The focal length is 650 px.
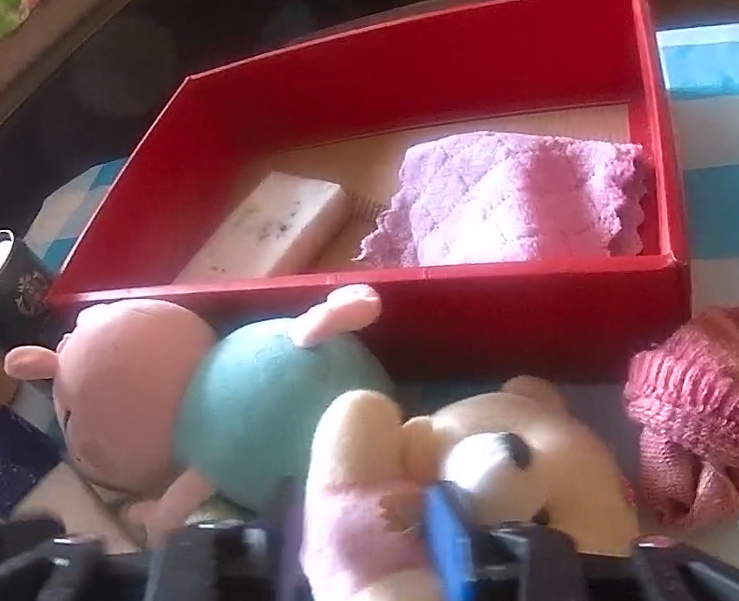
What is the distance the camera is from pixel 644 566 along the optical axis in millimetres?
79

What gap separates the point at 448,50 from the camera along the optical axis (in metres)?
0.334

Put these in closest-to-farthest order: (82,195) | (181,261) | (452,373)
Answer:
(452,373)
(181,261)
(82,195)

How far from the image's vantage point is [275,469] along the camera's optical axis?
0.205 meters

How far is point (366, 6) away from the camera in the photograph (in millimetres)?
1122

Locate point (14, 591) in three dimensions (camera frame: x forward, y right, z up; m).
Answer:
(0.072, -0.048, -0.038)

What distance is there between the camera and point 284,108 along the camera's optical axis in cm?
39.3

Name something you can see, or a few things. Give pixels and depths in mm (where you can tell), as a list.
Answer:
- purple cloth (518, 200): 266 mm
- red box (535, 314): 210 mm
- pig plush (273, 410): 206 mm
- cream plush bear (535, 436)
- black can (2, 279): 292 mm

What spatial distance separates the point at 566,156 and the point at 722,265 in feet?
0.284

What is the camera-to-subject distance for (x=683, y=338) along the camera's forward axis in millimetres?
184

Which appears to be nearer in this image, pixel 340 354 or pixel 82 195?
pixel 340 354

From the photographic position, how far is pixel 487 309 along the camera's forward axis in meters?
0.215

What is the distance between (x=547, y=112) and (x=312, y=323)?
20.6cm

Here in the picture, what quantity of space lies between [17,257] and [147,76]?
0.495 meters

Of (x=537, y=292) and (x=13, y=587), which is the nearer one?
(x=13, y=587)

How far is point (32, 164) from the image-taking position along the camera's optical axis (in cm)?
62.7

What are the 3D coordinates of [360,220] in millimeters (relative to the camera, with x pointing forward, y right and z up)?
(345, -5, 43)

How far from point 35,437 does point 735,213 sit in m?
0.360
